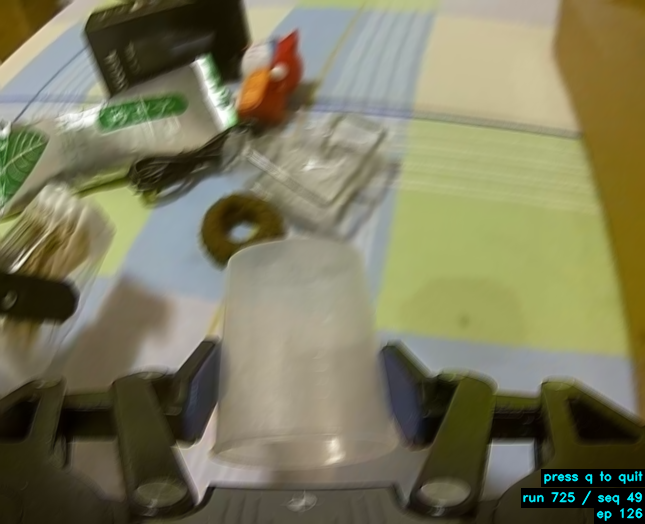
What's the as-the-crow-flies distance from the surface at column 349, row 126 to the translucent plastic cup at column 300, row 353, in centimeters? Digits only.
18.7
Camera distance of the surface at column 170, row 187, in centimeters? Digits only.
30.3
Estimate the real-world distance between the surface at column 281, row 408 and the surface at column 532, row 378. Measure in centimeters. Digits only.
13.9
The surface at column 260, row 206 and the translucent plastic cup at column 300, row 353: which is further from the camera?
surface at column 260, row 206
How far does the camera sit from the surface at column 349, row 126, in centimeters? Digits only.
27.9
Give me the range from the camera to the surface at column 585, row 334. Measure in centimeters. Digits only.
21.4
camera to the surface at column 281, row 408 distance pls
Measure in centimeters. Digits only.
11.7
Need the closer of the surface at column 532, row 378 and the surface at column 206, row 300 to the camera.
surface at column 532, row 378
